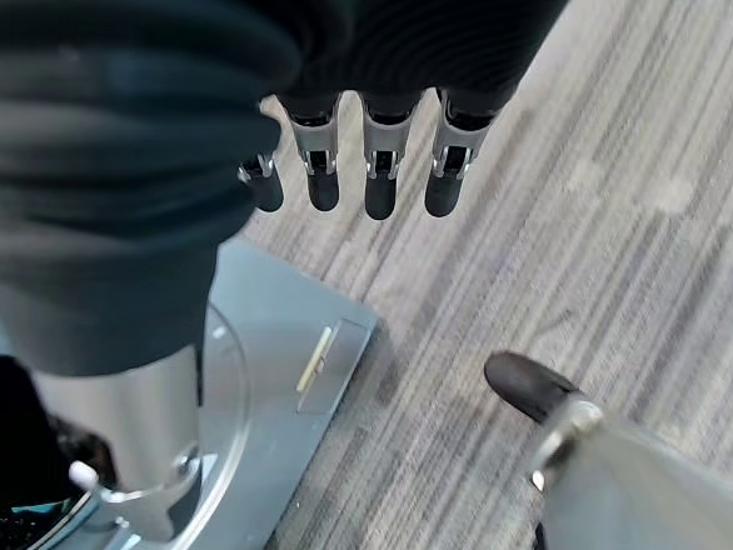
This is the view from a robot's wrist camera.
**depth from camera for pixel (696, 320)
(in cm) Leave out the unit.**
49

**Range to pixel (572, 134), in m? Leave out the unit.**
0.63

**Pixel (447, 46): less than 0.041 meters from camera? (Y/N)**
N

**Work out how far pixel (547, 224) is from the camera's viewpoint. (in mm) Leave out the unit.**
599

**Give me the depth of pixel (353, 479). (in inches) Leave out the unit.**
23

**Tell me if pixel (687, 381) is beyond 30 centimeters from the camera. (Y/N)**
Y

